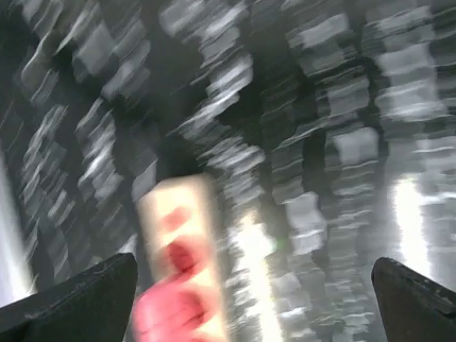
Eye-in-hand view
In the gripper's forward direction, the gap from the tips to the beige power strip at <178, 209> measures 161 mm.
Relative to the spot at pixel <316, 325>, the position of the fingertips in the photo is higher.
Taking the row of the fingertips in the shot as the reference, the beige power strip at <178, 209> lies above it.
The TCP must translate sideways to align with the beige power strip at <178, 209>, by 74 mm left.
